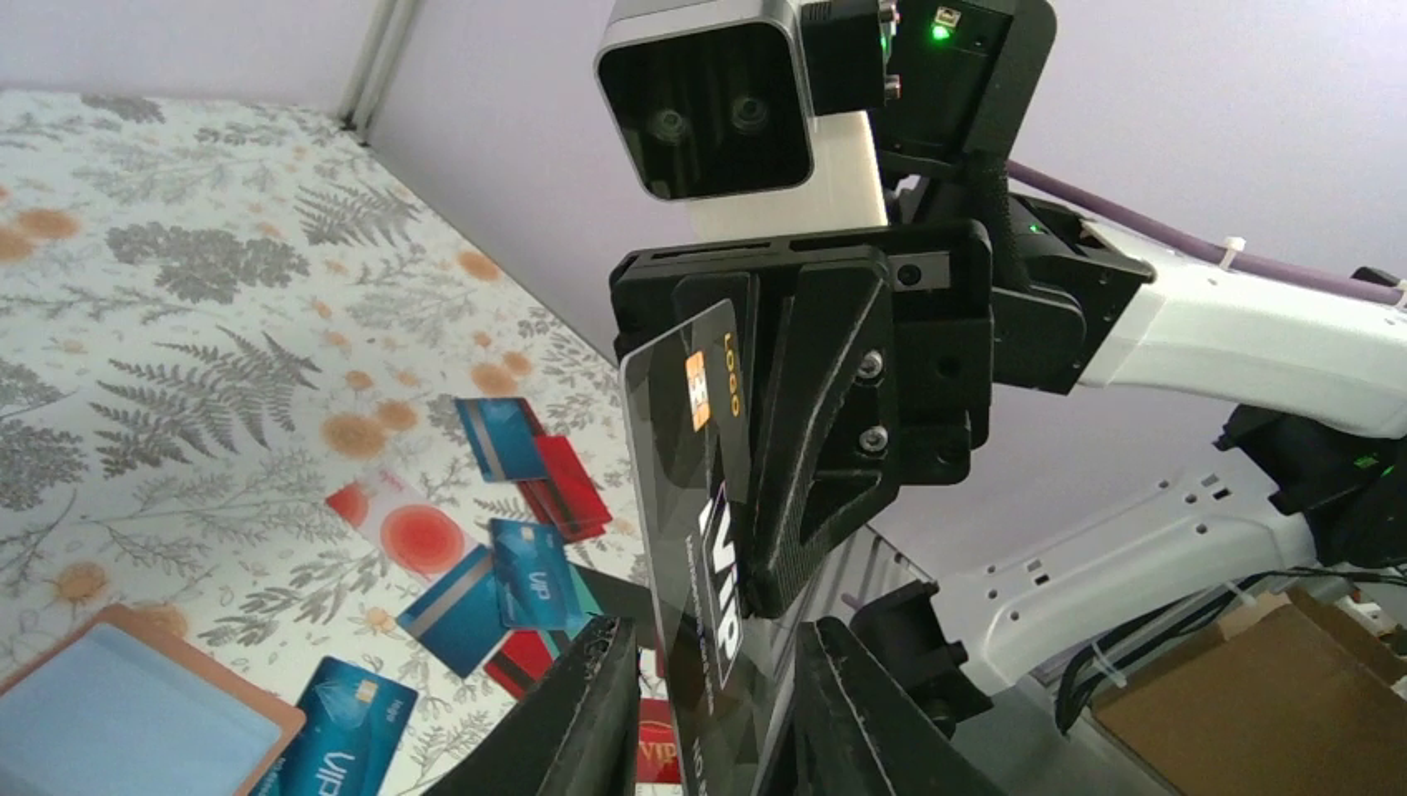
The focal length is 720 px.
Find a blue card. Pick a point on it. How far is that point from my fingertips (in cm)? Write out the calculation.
Where the fingertips would meet: pixel (720, 655), depth ≈ 9.5 cm
Blue card: pixel (540, 606), depth ≈ 47.5 cm
Forward = object depth − fingertip depth = 47.5 − 9.5 = 38.0 cm
Right of the fingertips ≈ -11.2 cm
Down from the fingertips ≈ 10.5 cm
Straight-line distance = √(forward² + right² + down²) = √(38.0² + (-11.2)² + 10.5²) = 41.0 cm
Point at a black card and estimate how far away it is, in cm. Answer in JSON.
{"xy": [681, 377], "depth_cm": 9.9}
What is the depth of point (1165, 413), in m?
0.66
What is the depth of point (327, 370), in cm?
51.7
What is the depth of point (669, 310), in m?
0.18
